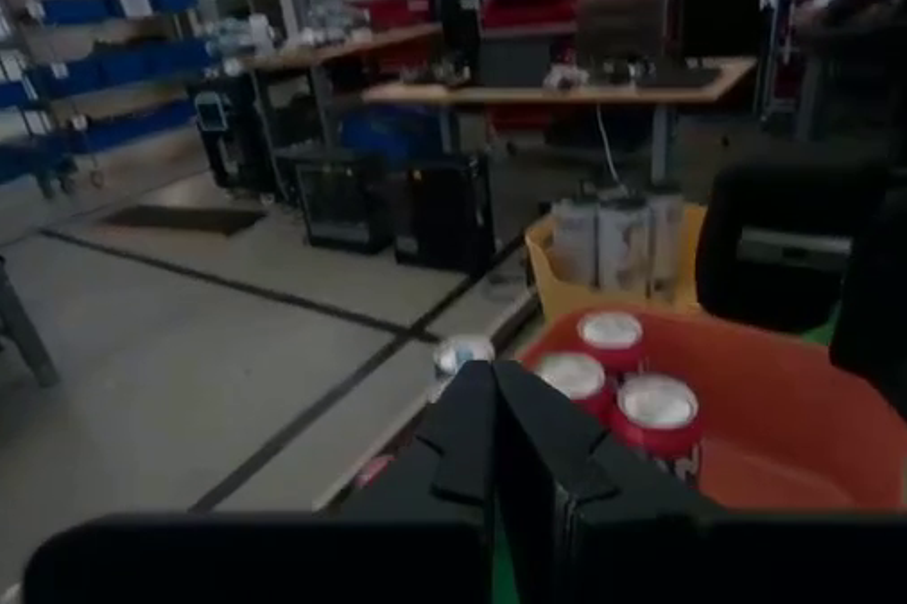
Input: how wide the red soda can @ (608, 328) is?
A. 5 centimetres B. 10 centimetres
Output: A
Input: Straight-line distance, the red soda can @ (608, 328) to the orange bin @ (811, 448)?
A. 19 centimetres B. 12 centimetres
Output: A
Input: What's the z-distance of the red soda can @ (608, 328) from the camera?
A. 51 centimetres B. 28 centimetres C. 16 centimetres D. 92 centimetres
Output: A
